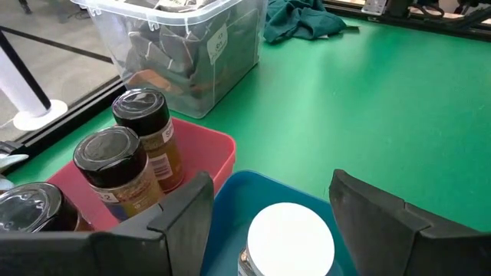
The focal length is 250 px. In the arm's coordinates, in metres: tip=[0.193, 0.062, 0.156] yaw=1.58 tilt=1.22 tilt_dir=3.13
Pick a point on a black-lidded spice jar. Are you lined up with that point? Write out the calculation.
Black-lidded spice jar: pixel (110, 154)
Spot straight below the gripper: (264, 225)
Error right in the image ≈ -0.105 m
Error up in the image ≈ 0.052 m
Image right, in the arm's axes = (cos(yaw), sin(yaw)) = (cos(1.58), sin(1.58)) = (-0.009, 1.000)
Image up, in the arm's axes = (-sin(yaw), cos(yaw)) = (-1.000, -0.009)
Move = error right * image right + error up * image up = -0.105 * (-0.009, 1.000) + 0.052 * (-1.000, -0.009) = (-0.051, -0.105) m
New position = tip + move = (0.193, 0.062) + (-0.051, -0.105) = (0.142, -0.043) m
Distance to move = sqrt((-0.051)^2 + (-0.105)^2) = 0.117 m
Lined up (within 0.02 m)? 0.117 >= 0.02, so no
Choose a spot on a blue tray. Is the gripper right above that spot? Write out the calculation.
Blue tray: pixel (249, 192)
Spot straight below the gripper: (264, 225)
Error right in the image ≈ -0.005 m
Error up in the image ≈ 0.067 m
Image right, in the arm's axes = (cos(yaw), sin(yaw)) = (cos(1.58), sin(1.58)) = (-0.009, 1.000)
Image up, in the arm's axes = (-sin(yaw), cos(yaw)) = (-1.000, -0.009)
Move = error right * image right + error up * image up = -0.005 * (-0.009, 1.000) + 0.067 * (-1.000, -0.009) = (-0.067, -0.006) m
New position = tip + move = (0.193, 0.062) + (-0.067, -0.006) = (0.126, 0.056) m
Distance to move = sqrt((-0.067)^2 + (-0.006)^2) = 0.067 m
Lined up (within 0.02 m)? 0.067 >= 0.02, so no
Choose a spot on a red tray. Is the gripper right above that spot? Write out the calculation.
Red tray: pixel (207, 146)
Spot straight below the gripper: (264, 225)
Error right in the image ≈ -0.049 m
Error up in the image ≈ 0.120 m
Image right, in the arm's axes = (cos(yaw), sin(yaw)) = (cos(1.58), sin(1.58)) = (-0.009, 1.000)
Image up, in the arm's axes = (-sin(yaw), cos(yaw)) = (-1.000, -0.009)
Move = error right * image right + error up * image up = -0.049 * (-0.009, 1.000) + 0.120 * (-1.000, -0.009) = (-0.120, -0.050) m
New position = tip + move = (0.193, 0.062) + (-0.120, -0.050) = (0.073, 0.012) m
Distance to move = sqrt((-0.120)^2 + (-0.050)^2) = 0.130 m
Lined up (within 0.02 m)? 0.130 >= 0.02, so no
